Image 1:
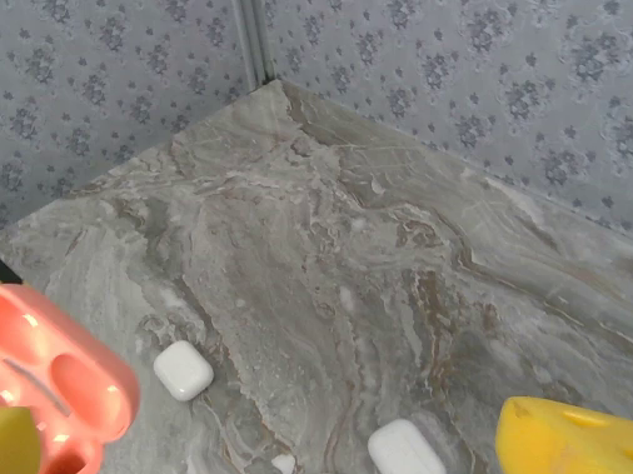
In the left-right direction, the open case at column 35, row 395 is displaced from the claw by 6.7 centimeters to the left.
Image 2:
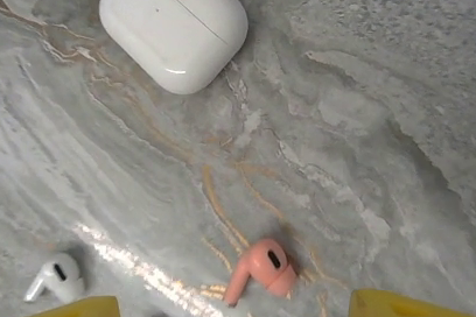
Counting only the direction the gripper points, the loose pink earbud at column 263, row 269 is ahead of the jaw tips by 5.9 centimeters.
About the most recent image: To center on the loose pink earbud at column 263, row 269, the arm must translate right.
